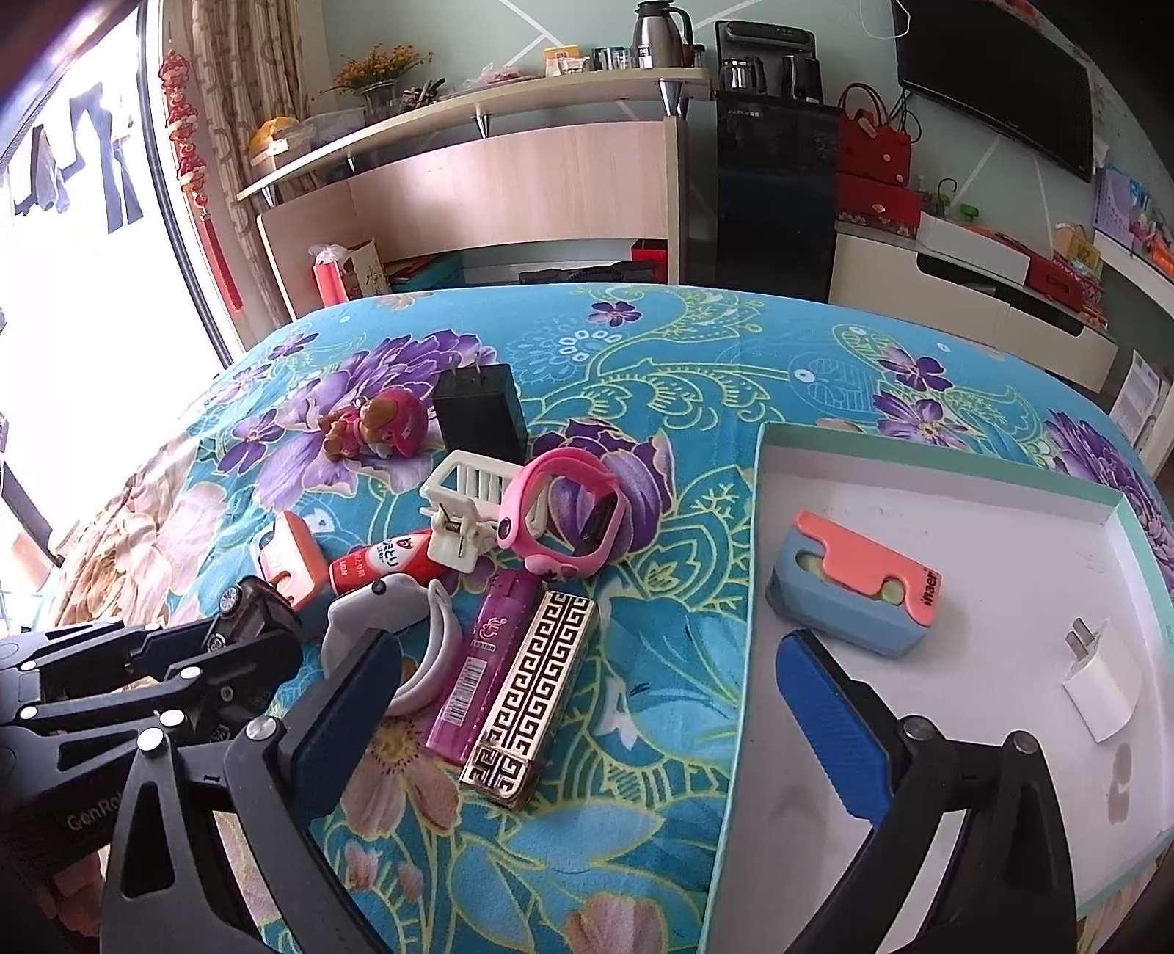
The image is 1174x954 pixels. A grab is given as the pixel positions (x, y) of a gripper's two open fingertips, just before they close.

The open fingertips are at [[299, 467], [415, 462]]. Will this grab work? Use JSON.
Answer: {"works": false, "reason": "slips"}

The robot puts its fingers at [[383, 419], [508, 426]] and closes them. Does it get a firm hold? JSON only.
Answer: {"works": false, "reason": "blocked"}

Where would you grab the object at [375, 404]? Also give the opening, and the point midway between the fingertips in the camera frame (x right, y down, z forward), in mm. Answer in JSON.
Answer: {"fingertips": [[318, 465], [443, 404]], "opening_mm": 89, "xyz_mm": [-126, -43, 253]}

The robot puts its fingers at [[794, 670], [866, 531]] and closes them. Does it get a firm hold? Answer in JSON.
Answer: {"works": true}

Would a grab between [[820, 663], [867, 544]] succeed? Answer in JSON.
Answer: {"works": true}

